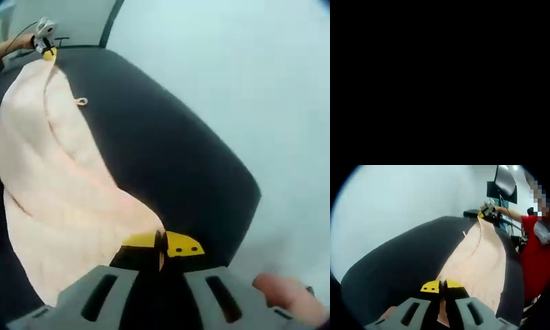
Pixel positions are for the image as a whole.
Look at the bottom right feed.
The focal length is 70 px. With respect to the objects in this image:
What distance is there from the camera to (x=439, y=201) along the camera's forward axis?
621mm

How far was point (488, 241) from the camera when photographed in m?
0.28

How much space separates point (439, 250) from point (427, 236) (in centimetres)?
12.4

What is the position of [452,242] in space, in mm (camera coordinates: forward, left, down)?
(293, -46, -20)

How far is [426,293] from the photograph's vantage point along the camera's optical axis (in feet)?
0.23

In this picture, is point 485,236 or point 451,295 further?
point 485,236

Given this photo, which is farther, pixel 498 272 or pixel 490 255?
pixel 490 255

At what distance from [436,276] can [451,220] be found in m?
0.52

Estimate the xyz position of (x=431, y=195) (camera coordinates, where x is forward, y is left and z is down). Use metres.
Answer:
(0.513, 0.085, -0.458)

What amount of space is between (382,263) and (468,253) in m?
0.31

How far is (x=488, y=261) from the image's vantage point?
183mm

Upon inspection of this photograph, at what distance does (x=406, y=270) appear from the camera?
18.5 cm

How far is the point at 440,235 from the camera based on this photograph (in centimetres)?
35.9

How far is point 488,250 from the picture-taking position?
9.13 inches

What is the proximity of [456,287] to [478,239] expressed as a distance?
0.27m

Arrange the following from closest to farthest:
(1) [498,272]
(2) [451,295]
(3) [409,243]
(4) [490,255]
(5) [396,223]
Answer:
(2) [451,295], (1) [498,272], (4) [490,255], (3) [409,243], (5) [396,223]

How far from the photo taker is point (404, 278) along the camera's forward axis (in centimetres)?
16.1
